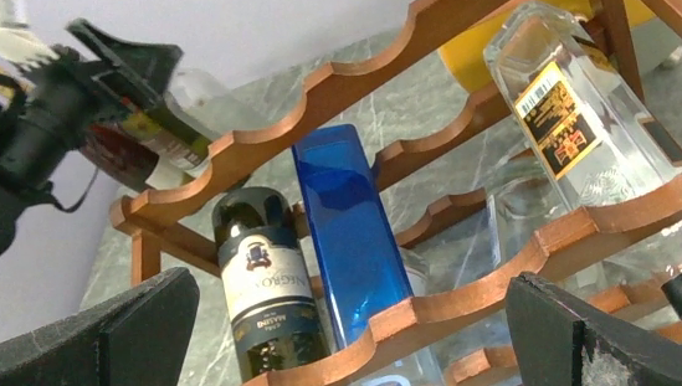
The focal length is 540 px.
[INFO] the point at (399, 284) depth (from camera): 37.2 cm
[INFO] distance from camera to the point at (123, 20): 87.5 cm
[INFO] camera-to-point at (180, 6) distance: 83.3 cm
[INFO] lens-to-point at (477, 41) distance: 46.2 cm
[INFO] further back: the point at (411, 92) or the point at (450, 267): the point at (411, 92)
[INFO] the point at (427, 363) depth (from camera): 33.9 cm
